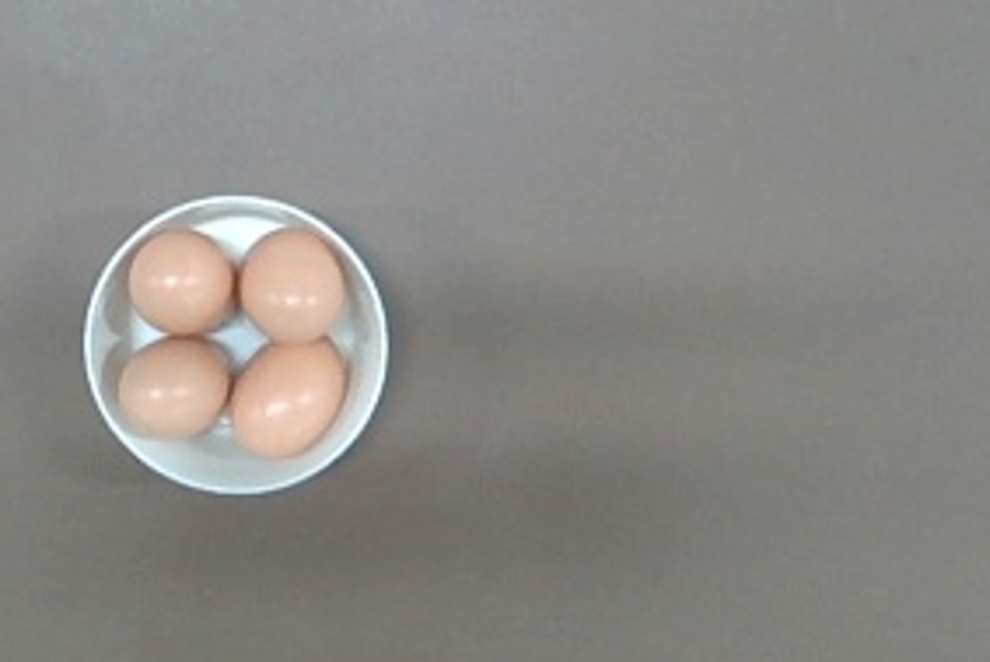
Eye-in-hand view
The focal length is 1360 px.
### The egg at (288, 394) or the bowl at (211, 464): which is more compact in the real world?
the egg

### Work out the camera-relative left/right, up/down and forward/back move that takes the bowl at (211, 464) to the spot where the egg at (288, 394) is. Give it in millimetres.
right 31 millimetres; up 30 millimetres; back 14 millimetres

